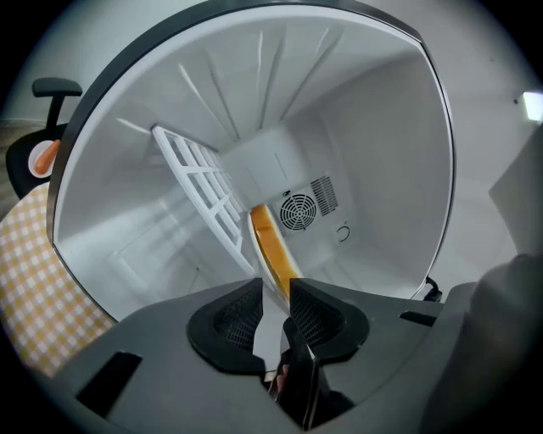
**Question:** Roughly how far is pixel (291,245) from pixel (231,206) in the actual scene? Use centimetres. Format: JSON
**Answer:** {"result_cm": 20.4}

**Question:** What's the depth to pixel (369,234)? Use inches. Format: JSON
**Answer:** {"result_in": 10.4}

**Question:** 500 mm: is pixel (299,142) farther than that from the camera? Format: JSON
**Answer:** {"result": false}

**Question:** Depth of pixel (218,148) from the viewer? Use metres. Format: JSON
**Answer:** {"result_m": 0.175}

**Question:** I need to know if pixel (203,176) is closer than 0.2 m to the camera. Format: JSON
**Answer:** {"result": true}

